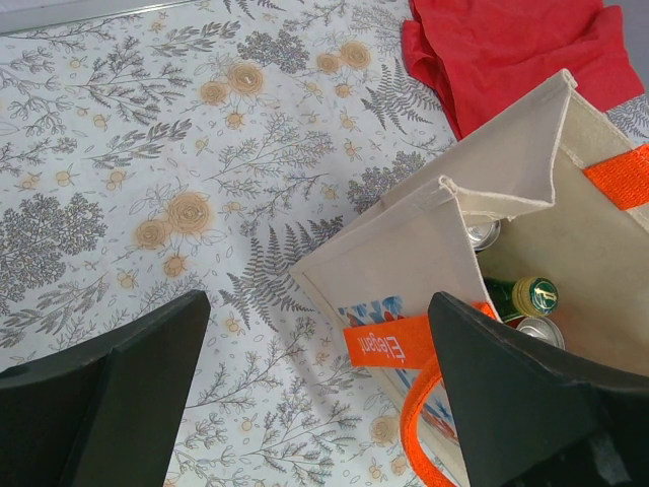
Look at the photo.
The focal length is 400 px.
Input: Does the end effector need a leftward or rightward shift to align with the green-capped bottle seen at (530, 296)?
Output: Right for the green-capped bottle seen at (530, 296).
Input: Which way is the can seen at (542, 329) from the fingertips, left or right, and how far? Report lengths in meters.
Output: 0.196 meters right or so.
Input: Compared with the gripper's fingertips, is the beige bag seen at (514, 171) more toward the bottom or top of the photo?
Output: The beige bag seen at (514, 171) is nearer the top of the photo than the gripper's fingertips.
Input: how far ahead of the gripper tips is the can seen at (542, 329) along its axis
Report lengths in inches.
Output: Close to 3.4 inches.
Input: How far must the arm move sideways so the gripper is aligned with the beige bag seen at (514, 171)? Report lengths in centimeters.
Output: From here, 11.5 centimeters right.
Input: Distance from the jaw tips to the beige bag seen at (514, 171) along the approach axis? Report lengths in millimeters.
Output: 102 millimeters ahead.
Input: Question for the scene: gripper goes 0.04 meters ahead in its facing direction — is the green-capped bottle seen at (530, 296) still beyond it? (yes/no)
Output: yes
